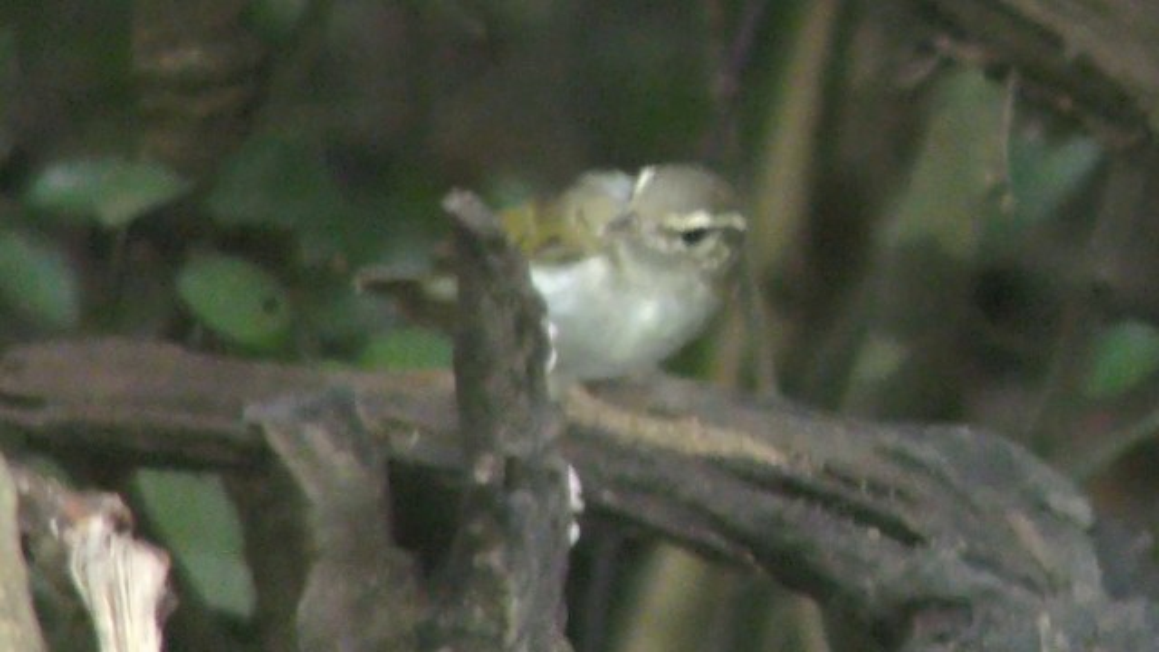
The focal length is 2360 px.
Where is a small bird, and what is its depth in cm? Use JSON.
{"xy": [627, 265], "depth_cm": 55.4}
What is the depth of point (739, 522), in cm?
49.5
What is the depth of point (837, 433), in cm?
50.9
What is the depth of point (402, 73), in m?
0.720
